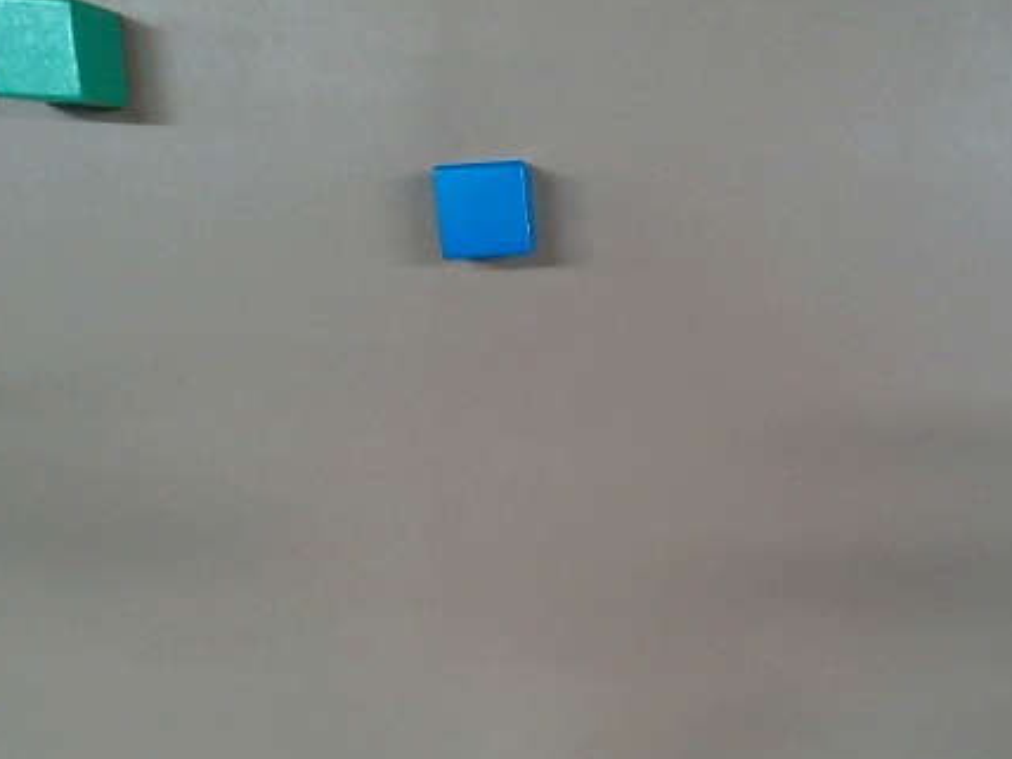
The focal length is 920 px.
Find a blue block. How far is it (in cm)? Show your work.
Location: (483, 199)
Edge pixels: (481, 164), (488, 259)
Span in pixels = √((488 − 481)² + (259 − 164)²) = 95 px
True span ≈ 5.0 cm
Depth = focal length × true span ÷ span in pixels = 920 × 5.0 ÷ 95 = 48.4 cm
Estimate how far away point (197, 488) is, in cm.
59.8
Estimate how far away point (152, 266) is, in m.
0.552
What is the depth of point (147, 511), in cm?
60.3
